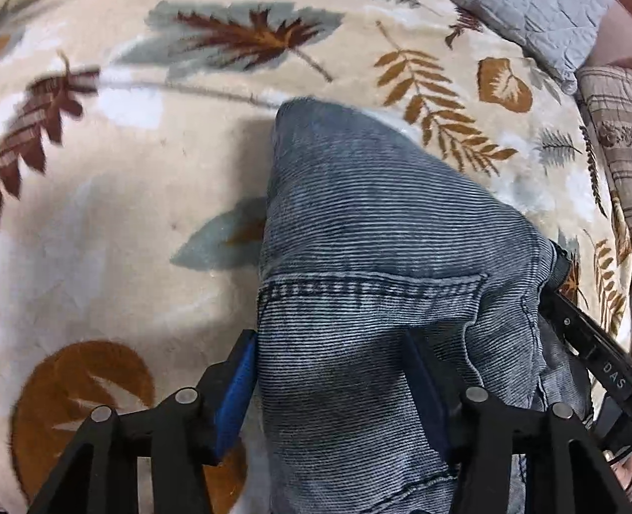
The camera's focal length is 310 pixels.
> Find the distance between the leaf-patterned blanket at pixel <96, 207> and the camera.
approximately 12cm
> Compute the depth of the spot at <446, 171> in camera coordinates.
approximately 13cm
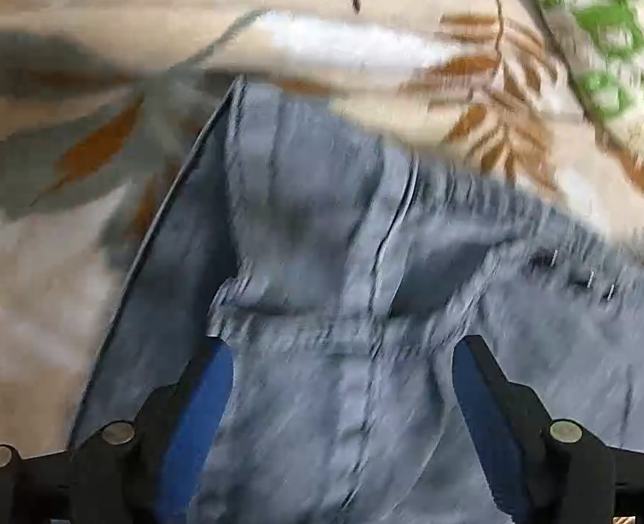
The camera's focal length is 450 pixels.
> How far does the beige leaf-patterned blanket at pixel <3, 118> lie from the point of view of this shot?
approximately 13cm
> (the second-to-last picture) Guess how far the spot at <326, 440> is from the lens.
approximately 9cm
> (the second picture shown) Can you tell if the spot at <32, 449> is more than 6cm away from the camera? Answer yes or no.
yes
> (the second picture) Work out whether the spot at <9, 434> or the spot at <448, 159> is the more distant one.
the spot at <448, 159>
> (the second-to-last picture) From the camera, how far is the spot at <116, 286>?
approximately 11cm
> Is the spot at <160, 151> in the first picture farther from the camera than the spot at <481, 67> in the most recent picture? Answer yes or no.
no
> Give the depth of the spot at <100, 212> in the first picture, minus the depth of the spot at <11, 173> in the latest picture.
-2cm
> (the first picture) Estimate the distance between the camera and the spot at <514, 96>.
approximately 30cm
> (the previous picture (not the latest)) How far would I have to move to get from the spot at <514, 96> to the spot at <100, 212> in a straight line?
approximately 45cm
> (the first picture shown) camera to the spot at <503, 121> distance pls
approximately 27cm
